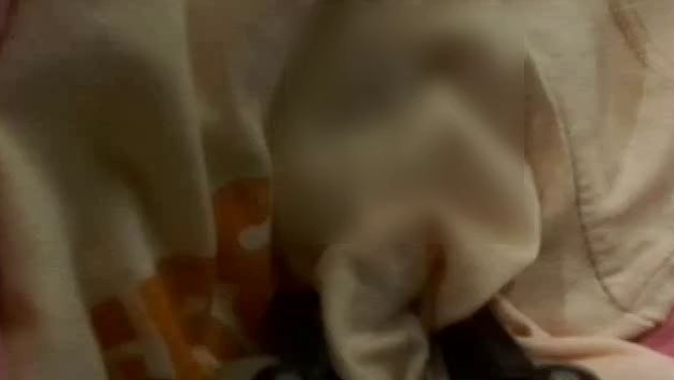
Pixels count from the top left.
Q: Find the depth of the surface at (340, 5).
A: Roughly 13.9 centimetres.
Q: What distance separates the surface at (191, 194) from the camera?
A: Roughly 11.9 centimetres.
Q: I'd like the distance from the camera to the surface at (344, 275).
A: Roughly 13.9 centimetres.
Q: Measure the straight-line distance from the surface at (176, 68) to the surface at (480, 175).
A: Roughly 6.2 centimetres.
